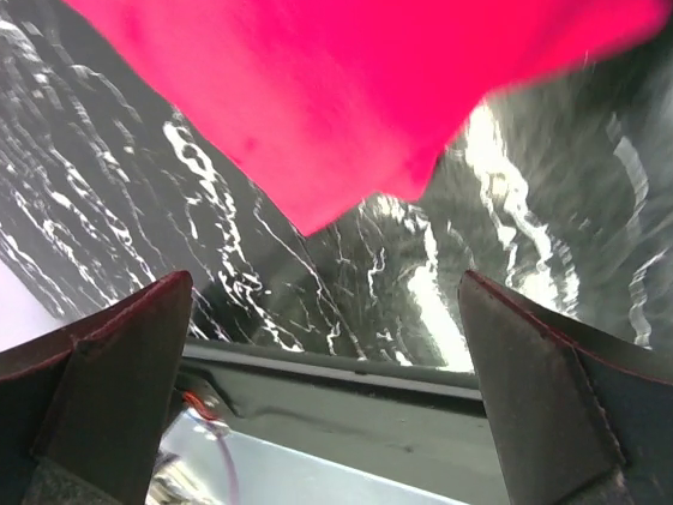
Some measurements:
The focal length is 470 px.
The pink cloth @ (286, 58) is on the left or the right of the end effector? left
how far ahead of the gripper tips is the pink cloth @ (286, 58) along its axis 9.0 cm
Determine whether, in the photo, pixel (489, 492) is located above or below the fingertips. below
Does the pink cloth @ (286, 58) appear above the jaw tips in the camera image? yes
